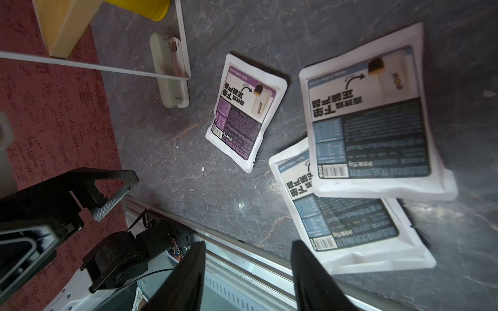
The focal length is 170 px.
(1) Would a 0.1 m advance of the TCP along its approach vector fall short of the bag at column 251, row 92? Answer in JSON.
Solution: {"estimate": true}
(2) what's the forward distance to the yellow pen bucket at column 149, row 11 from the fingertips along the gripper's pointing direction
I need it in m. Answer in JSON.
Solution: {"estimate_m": 0.290}
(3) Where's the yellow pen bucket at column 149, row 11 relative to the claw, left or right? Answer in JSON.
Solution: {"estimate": "left"}
